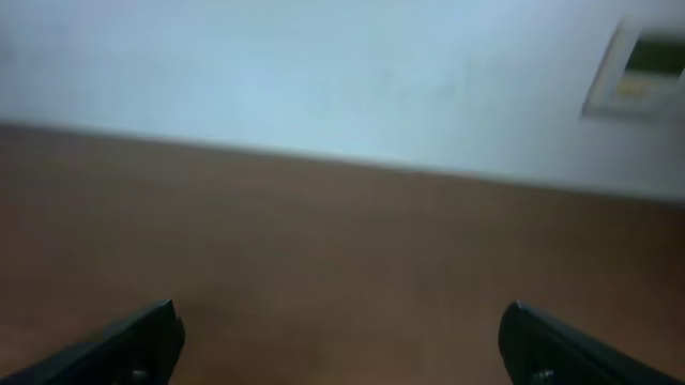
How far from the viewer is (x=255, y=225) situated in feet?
1.412

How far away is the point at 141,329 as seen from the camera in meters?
0.078

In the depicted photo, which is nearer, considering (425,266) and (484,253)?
(425,266)

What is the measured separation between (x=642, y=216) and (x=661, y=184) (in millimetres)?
116

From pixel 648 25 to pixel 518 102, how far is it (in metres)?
0.188

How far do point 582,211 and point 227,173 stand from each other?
1.845ft

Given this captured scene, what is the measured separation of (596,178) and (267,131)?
591mm

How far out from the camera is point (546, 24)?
501 millimetres

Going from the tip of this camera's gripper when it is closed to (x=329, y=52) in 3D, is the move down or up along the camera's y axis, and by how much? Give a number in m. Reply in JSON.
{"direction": "up", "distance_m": 0.254}

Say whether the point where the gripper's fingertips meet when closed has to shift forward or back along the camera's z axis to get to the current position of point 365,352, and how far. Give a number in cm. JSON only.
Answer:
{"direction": "forward", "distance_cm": 19.1}

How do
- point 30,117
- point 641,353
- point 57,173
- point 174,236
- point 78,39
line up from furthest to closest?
point 30,117 > point 78,39 > point 57,173 > point 174,236 > point 641,353

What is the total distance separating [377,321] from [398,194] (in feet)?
0.836

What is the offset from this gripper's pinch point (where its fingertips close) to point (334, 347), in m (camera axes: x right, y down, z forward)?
(-0.004, 0.095, 0.194)

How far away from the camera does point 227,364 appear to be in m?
0.265

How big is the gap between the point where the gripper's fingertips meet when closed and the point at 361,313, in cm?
24.2

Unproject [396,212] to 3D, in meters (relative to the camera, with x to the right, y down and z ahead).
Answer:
(0.080, 0.030, 0.489)

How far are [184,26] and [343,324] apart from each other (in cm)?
51.5

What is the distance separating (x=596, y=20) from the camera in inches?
19.44

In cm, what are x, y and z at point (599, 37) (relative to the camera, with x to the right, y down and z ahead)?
(38.2, -22.5, 50.4)

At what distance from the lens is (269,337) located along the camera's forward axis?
290 millimetres

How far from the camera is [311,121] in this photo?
60.5 cm

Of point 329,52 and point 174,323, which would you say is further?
point 329,52

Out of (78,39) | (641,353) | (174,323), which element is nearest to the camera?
(174,323)

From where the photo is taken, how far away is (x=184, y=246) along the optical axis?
1.259 feet

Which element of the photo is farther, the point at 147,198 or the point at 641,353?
the point at 147,198

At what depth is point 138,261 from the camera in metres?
0.357

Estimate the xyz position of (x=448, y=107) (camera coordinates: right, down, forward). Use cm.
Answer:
(18.1, -13.8, 57.1)
